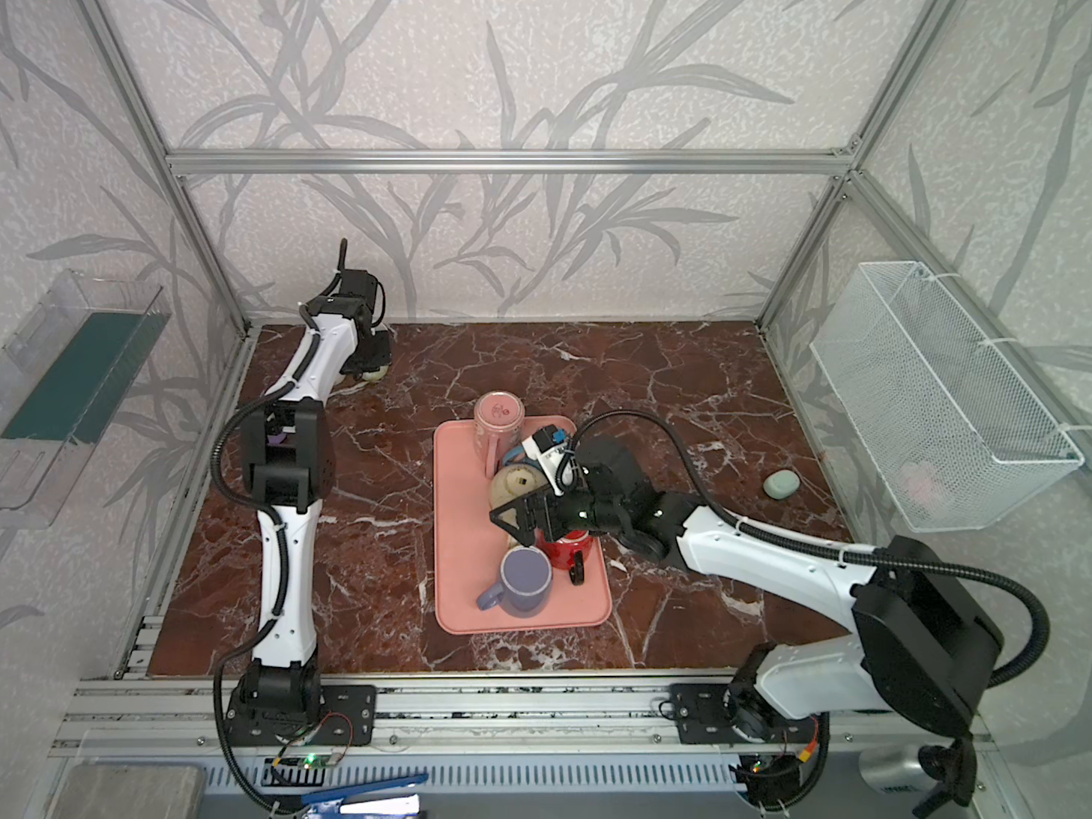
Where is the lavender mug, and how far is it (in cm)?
(522, 587), 77.8 cm
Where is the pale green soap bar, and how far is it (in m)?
(779, 485), 0.959 m
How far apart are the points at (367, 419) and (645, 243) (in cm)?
66.9
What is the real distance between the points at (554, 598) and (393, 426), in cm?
43.1
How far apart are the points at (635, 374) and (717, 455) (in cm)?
22.9
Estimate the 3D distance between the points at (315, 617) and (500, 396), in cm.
45.3
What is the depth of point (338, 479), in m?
0.990
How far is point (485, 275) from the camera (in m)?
1.192
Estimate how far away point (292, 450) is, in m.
0.632
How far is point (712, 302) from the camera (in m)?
1.261
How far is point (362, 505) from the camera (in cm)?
95.9
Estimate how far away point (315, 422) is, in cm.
62.4
